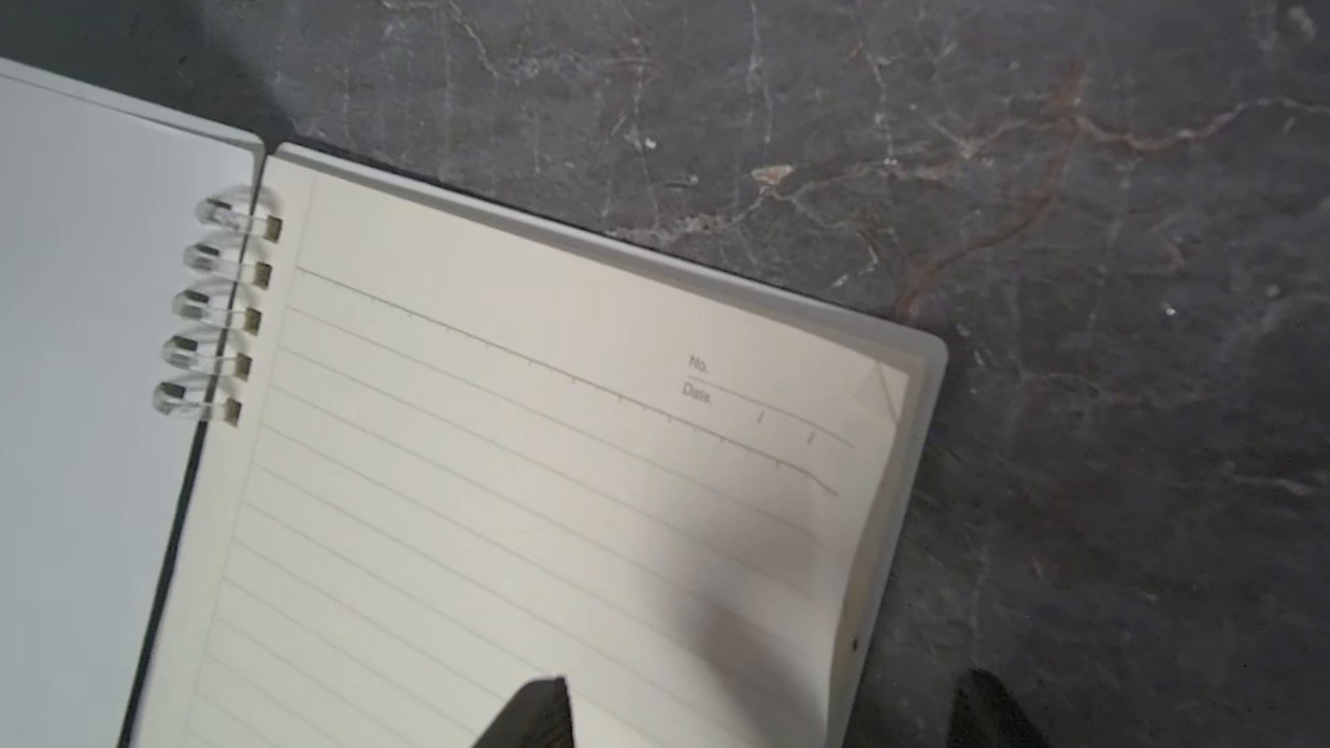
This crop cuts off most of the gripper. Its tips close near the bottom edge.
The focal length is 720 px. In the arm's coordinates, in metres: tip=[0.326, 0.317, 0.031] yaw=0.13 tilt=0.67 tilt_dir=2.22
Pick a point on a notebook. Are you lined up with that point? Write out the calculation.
Notebook: pixel (232, 454)
Spot straight below the gripper: (808, 690)
Error right in the image ≈ -0.135 m
Error up in the image ≈ 0.030 m
Image right, in the arm's axes = (cos(yaw), sin(yaw)) = (cos(0.13), sin(0.13)) = (0.992, 0.130)
Image up, in the arm's axes = (-sin(yaw), cos(yaw)) = (-0.130, 0.992)
Move = error right * image right + error up * image up = -0.135 * (0.992, 0.130) + 0.030 * (-0.130, 0.992) = (-0.138, 0.012) m
Goal = tip + move = (0.326, 0.317) + (-0.138, 0.012) = (0.188, 0.329) m
Length of the move = sqrt((-0.138)^2 + 0.012^2) = 0.139 m
Lined up (within 0.02 m)? 0.139 >= 0.02, so no
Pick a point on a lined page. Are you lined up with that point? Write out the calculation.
Lined page: pixel (548, 468)
Spot straight below the gripper: (808, 690)
Error right in the image ≈ -0.049 m
Error up in the image ≈ 0.031 m
Image right, in the arm's axes = (cos(yaw), sin(yaw)) = (cos(0.13), sin(0.13)) = (0.992, 0.130)
Image up, in the arm's axes = (-sin(yaw), cos(yaw)) = (-0.130, 0.992)
Move = error right * image right + error up * image up = -0.049 * (0.992, 0.130) + 0.031 * (-0.130, 0.992) = (-0.053, 0.024) m
Goal = tip + move = (0.326, 0.317) + (-0.053, 0.024) = (0.273, 0.341) m
Length of the move = sqrt((-0.053)^2 + 0.024^2) = 0.058 m
Lined up (within 0.02 m)? 0.058 >= 0.02, so no
